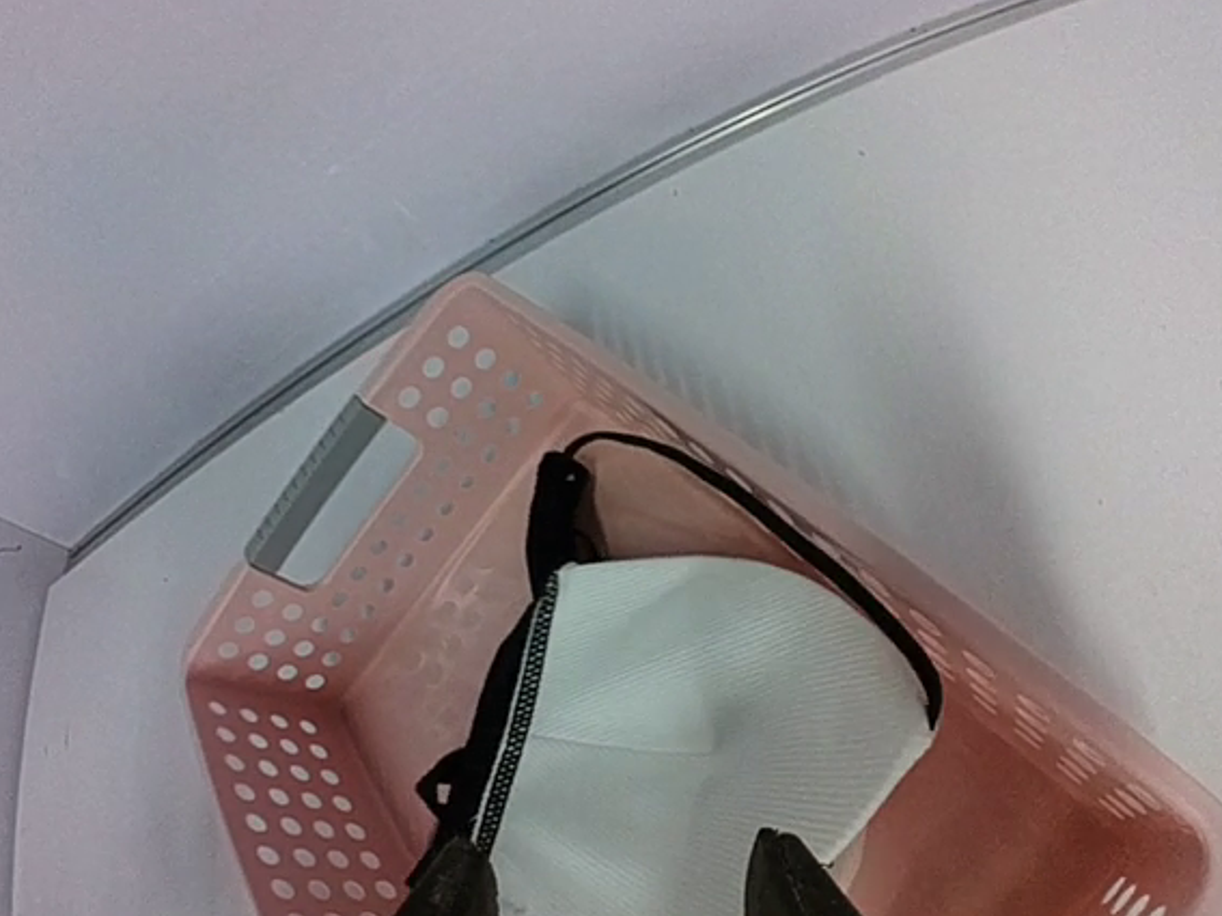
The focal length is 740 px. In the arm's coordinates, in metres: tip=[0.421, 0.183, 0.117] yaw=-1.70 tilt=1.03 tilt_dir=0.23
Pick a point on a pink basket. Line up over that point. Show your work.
Pink basket: pixel (1052, 869)
Spot straight below the gripper: (849, 849)
Gap right in the picture ≈ 0.059 m
Gap up in the picture ≈ -0.014 m
Picture right, in the arm's axes = (cos(yaw), sin(yaw)) = (cos(-1.70), sin(-1.70)) = (-0.129, -0.992)
Picture up, in the arm's axes = (-sin(yaw), cos(yaw)) = (0.992, -0.129)
Move = gap right × picture right + gap up × picture up = 0.059 × (-0.129, -0.992) + (-0.014) × (0.992, -0.129) = (-0.021, -0.057) m
Target = tip + move = (0.421, 0.183) + (-0.021, -0.057) = (0.400, 0.126) m
Distance to move = √((-0.021)² + (-0.057)²) = 0.061 m
Lined up to begin with (within 0.02 m)? 0.061 ≥ 0.02, so no
